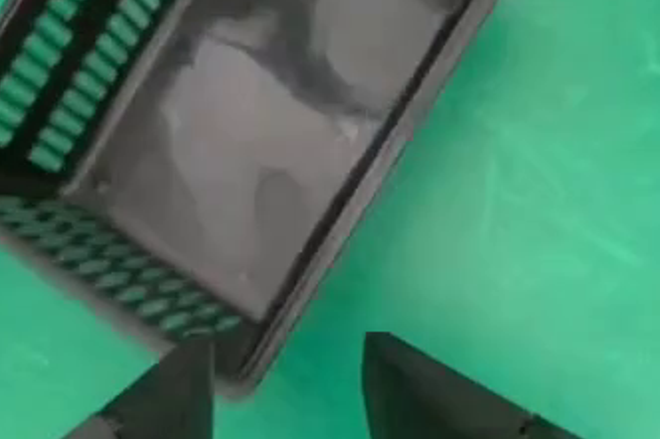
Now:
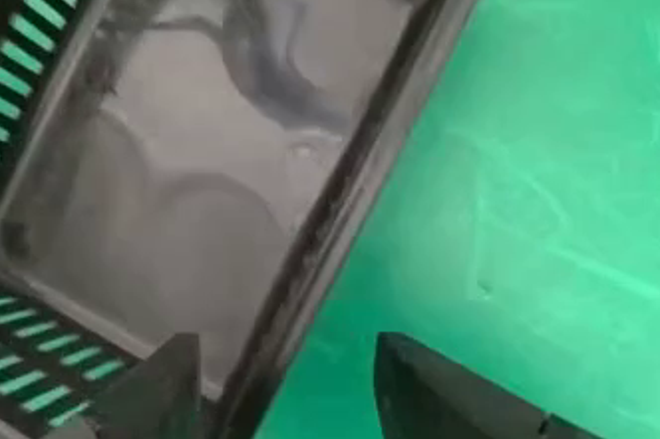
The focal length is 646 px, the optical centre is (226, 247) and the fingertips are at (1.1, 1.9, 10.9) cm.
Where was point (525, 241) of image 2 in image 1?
[526, 209]
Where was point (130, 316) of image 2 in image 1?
[187, 251]
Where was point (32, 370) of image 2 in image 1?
[121, 275]
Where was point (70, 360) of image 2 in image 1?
[146, 274]
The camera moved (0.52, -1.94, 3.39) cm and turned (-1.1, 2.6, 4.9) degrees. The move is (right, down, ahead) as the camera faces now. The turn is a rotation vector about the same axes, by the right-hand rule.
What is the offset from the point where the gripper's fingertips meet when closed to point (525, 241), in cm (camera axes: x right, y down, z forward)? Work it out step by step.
Match in image 1: (526, 209)
Lens distortion: small
Corrected for the turn = (526, 209) rotated by (1.1, -2.6, -4.9) degrees = (487, 174)
Shift in y = 174 - 241 = -67 px
Pixels from centre = 174 - 247 = -73 px
Depth = (focal length * move down - pixels from centre * move ahead) / shift = (646 * (-1.94) - (-73) * 3.39) / (-67) = (-1253.24 - (-247.47)) / (-67) = -1005.77 / (-67) = 15.0 cm
Right of the camera = (x - centre x) * depth / focal length = (525 - 226) * 15.0 / 646 = 6.9 cm
Down from the camera = (y - centre y) * depth / focal length = (241 - 247) * 15.0 / 646 = -0.1 cm
From the fingertips = (right, down, depth) - fingertips = (6.9, -0.1, 15.0) - (1.1, 1.9, 10.9) = (5.8, -2.0, 4.1) cm
If I closed now, would that point be between the fingertips? no
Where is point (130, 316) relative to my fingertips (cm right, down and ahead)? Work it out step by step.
Match in image 1: (187, 251)
Lens distortion: small
Corrected for the turn = (187, 251) rotated by (1.1, -2.6, -4.9) degrees = (157, 243)
Shift in y = 243 - 316 = -73 px
Pixels from centre = 243 - 247 = -4 px
Depth = (focal length * move down - pixels from centre * move ahead) / shift = (646 * (-1.94) - (-4) * 3.39) / (-73) = (-1253.24 - (-13.56)) / (-73) = -1239.68 / (-73) = 17.0 cm
Right of the camera = (x - centre x) * depth / focal length = (130 - 226) * 17.0 / 646 = -2.5 cm
Down from the camera = (y - centre y) * depth / focal length = (316 - 247) * 17.0 / 646 = 1.8 cm
From the fingertips = (right, down, depth) - fingertips = (-2.5, 1.8, 17.0) - (1.1, 1.9, 10.9) = (-3.6, -0.1, 6.1) cm
If I closed now, would that point be between the fingertips? no
